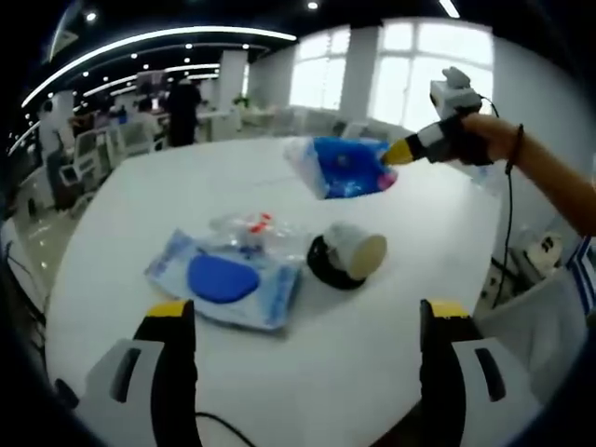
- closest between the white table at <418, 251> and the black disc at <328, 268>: The black disc
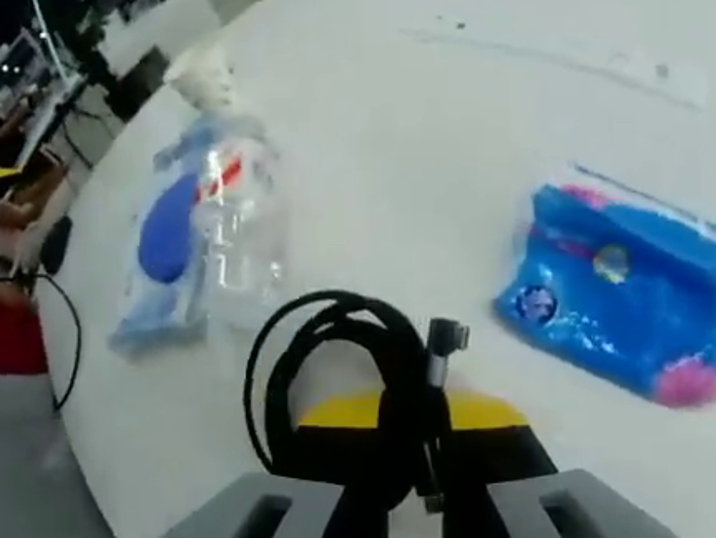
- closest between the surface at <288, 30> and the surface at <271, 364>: The surface at <271, 364>
